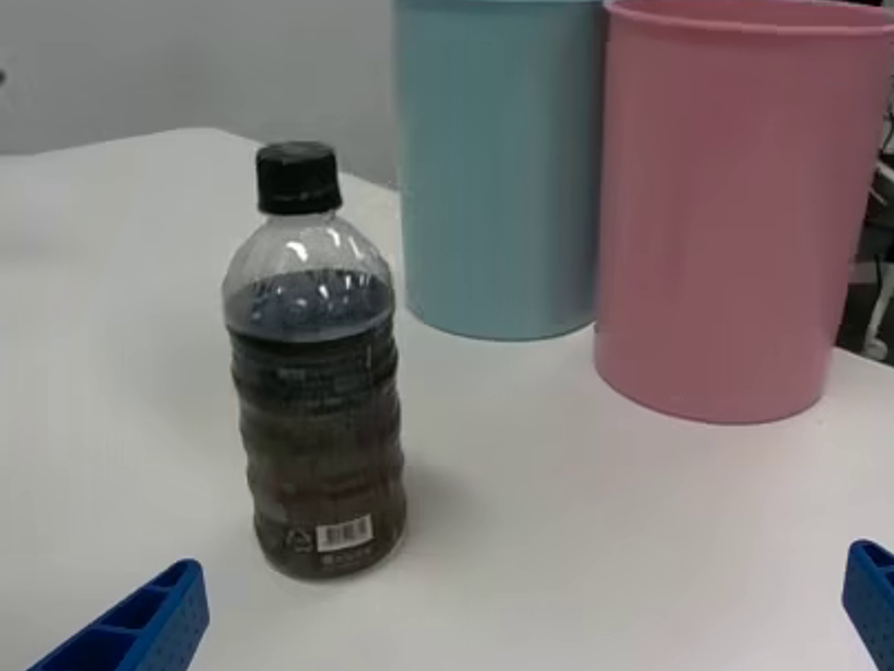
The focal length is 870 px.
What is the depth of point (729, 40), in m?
0.41
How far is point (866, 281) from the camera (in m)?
2.65
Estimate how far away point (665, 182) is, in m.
0.46
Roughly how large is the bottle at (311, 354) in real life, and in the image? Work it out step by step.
Physical size ≈ 18.3 cm
Opposite edges: (297, 145), (326, 576)
Size in pixels = √((326 - 297)² + (576 - 145)²) = 432 px
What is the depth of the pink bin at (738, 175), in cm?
47.9
